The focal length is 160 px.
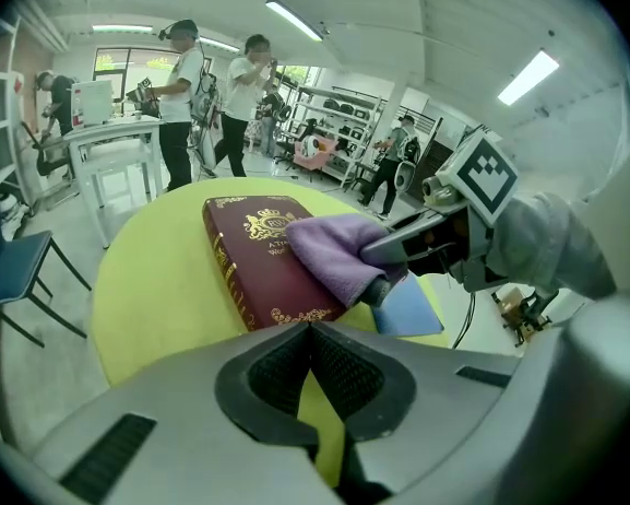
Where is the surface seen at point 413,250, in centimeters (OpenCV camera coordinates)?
(10.8, -0.1, 16.7)

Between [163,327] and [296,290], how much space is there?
0.488 ft

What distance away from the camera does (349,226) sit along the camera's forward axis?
0.688ft

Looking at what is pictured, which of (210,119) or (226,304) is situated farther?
(210,119)

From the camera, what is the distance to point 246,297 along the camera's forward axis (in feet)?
0.471

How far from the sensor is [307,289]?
17.1 cm

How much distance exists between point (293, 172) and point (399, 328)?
3.598m

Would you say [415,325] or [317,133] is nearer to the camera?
[415,325]

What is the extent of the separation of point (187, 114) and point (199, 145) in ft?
0.974

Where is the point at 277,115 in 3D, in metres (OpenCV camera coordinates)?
(-0.776, -2.962, 2.837)

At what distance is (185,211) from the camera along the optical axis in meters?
0.244

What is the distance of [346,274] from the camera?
17.3cm

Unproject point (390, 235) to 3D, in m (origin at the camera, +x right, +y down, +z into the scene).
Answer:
(0.091, -0.020, 0.190)

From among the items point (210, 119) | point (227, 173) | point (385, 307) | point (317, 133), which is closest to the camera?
point (385, 307)

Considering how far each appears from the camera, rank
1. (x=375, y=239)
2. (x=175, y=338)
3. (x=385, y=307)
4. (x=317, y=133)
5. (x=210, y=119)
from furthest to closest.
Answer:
(x=317, y=133) > (x=210, y=119) > (x=385, y=307) > (x=375, y=239) > (x=175, y=338)

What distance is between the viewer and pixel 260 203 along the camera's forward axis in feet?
0.804

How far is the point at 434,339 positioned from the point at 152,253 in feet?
1.508

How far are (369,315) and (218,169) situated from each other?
2875 mm

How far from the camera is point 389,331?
22.6cm

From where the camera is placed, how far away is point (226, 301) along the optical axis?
0.172 meters

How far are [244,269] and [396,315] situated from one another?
24.6cm

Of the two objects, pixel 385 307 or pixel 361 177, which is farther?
pixel 361 177

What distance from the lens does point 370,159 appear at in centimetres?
333.5
